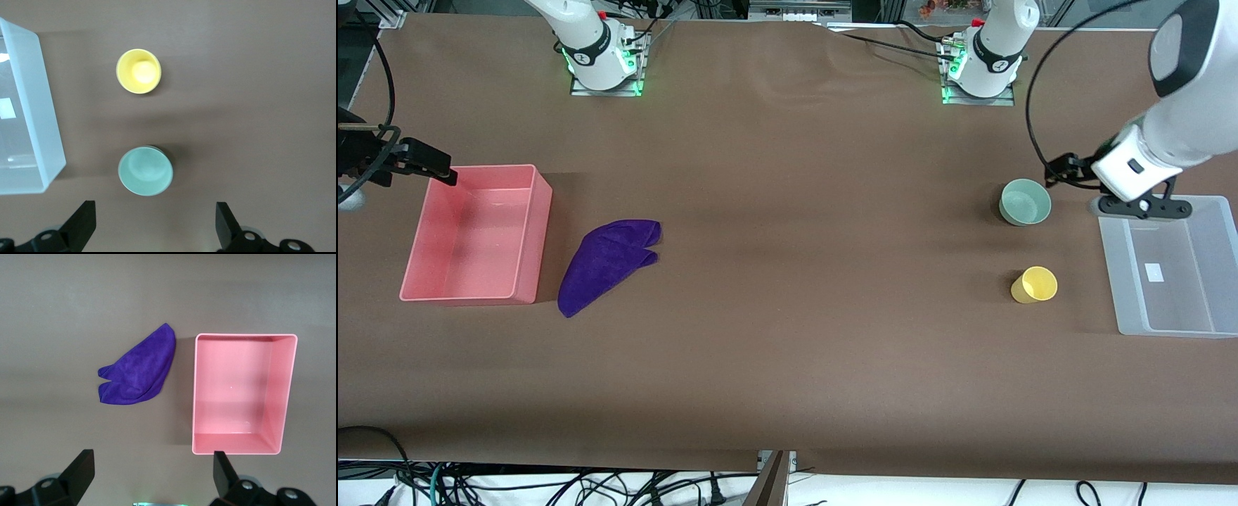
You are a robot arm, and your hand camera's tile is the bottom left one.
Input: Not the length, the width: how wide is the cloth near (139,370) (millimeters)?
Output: 152 mm.
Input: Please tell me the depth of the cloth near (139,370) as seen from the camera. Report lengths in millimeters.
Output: 587 mm.
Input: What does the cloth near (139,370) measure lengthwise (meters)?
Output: 0.275 m.
